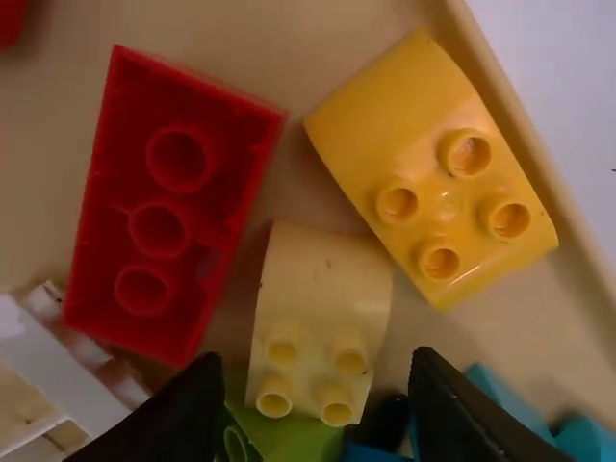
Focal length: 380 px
- In the left-right direction, how far is the deeper yellow block at x=433, y=164 from the fingers? (in cm)
- 2.3 cm to the right
- Along the hand's own axes, what displacement gets it to the green block at x=290, y=438? (in cm)
- 0.8 cm to the left, then 2.1 cm down, then 0.4 cm back
- How big a vertical shift, in the tool frame, aims the gripper at the pale yellow block at x=322, y=274? (in cm)
- 2.4 cm up
- Which side would I find the red block at x=226, y=135 on relative to my fingers, left or right?
- left
- how far do the fingers have to go forward to get to the red block at x=226, y=135
(in cm)
- 0.8 cm
- How far ahead of your fingertips is the pale yellow block at x=322, y=274, counting only the way the gripper faces? (in cm)
- 0.8 cm
